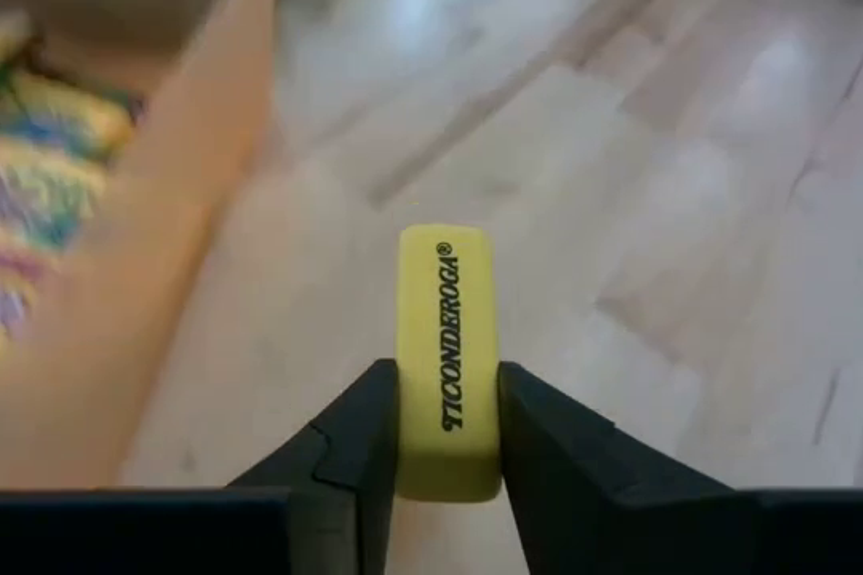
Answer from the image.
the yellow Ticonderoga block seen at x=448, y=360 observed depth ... 10 centimetres
